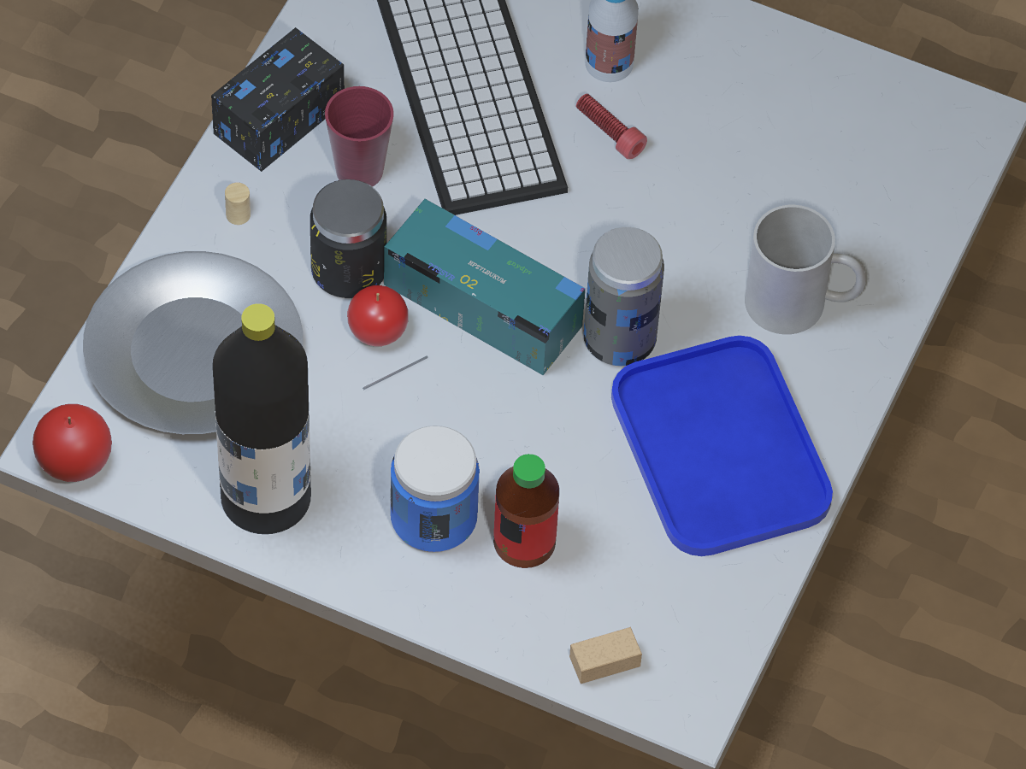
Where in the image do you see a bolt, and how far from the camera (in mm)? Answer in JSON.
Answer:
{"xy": [613, 127], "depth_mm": 4045}

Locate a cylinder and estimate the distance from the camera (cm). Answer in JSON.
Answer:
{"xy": [238, 203], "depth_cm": 395.9}

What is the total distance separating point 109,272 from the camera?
4781mm

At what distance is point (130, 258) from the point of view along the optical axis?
3964mm

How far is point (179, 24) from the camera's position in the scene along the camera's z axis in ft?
16.38

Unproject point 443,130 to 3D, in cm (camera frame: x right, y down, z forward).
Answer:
(-7.2, -26.2, 404.3)

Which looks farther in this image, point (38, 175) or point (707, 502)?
point (38, 175)

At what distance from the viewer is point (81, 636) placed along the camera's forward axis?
4.50m

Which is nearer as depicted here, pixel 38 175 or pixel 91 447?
pixel 91 447

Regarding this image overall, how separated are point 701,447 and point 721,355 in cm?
11.0

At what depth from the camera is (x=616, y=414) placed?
387.8 cm

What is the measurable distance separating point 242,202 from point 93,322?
198 millimetres

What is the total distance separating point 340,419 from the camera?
3867 millimetres

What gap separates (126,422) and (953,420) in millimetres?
1239

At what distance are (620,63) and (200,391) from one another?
0.58 meters

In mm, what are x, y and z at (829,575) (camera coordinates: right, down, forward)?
(370, 223, 4579)

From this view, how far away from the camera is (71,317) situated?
474.4cm

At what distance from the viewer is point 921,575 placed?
15.036 feet

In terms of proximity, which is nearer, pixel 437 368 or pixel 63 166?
pixel 437 368
